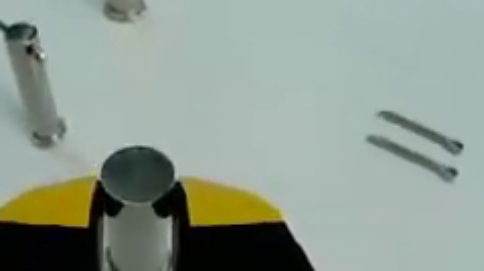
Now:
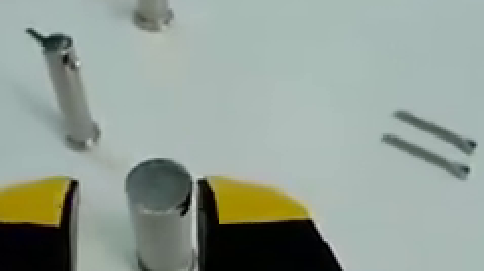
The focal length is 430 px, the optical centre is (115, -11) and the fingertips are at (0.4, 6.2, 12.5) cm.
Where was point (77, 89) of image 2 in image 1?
[42, 82]
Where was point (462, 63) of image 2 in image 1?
[447, 62]
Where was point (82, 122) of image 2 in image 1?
[46, 117]
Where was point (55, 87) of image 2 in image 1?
[18, 79]
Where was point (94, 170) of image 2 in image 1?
[60, 167]
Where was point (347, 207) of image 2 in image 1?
[325, 209]
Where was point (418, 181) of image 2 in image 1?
[403, 183]
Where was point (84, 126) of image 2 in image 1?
[49, 121]
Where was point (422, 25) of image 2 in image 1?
[404, 22]
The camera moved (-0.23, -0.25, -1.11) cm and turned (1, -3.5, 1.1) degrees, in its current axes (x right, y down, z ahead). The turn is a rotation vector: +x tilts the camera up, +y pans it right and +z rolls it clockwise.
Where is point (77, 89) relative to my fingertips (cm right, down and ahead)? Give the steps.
In image 1: (42, 82)
Lens distortion: small
With the camera's turn undone = (42, 82) rotated by (-1, 3.5, -1.1) degrees = (70, 90)
Shift in x = 70 - 77 = -7 px, too small to triangulate
Depth by eye: about 18.2 cm
Right of the camera = (x - centre x) * depth / focal length = (77 - 115) * 18.2 / 430 = -1.6 cm
Down from the camera = (y - centre y) * depth / focal length = (89 - (-11)) * 18.2 / 430 = 4.2 cm
Offset = (right, down, depth) - fingertips = (-1.6, 4.2, 18.2) - (0.4, 6.2, 12.5) = (-2.0, -2.0, 5.7) cm
If I closed now, would that point be between the fingertips? no
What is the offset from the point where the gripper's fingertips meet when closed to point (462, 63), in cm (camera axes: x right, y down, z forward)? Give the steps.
In image 1: (447, 62)
Lens distortion: too large to triangulate
Depth by eye: about 20.4 cm
Right of the camera: about 22.0 cm
Down from the camera: about 4.7 cm
Offset = (right, down, depth) - fingertips = (22.0, 4.7, 20.4) - (0.4, 6.2, 12.5) = (21.6, -1.5, 7.9) cm
If I closed now, would that point be between the fingertips? no
